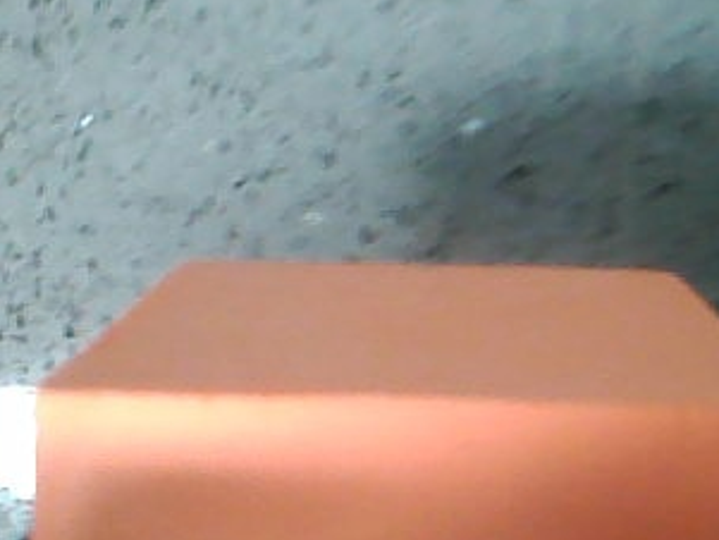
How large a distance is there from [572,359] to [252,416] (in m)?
0.029

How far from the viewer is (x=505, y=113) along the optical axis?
19.3cm

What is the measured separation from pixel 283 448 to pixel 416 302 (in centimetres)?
3.6

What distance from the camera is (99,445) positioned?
94mm

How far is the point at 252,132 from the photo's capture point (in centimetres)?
20.1

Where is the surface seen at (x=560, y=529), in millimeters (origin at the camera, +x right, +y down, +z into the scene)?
(16, 20, 92)

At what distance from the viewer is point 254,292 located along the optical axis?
0.433 feet

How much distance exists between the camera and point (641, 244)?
190mm

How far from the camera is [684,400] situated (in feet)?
0.299

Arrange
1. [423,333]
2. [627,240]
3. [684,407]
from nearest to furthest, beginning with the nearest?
[684,407]
[423,333]
[627,240]

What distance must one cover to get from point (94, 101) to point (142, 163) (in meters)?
0.014

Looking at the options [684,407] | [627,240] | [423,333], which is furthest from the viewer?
[627,240]

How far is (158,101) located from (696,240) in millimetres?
93

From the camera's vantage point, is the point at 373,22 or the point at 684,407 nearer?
the point at 684,407

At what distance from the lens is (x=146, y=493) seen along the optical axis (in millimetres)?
94

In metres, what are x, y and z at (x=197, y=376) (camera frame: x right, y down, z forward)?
(-0.013, 0.009, 0.099)

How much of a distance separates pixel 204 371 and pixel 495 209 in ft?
0.335

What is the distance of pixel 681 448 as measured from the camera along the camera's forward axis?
9.0cm

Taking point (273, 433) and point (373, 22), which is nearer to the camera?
point (273, 433)

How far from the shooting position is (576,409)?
0.297ft

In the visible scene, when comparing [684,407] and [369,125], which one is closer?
[684,407]

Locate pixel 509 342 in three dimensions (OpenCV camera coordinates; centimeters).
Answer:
(1.4, 0.7, 10.9)
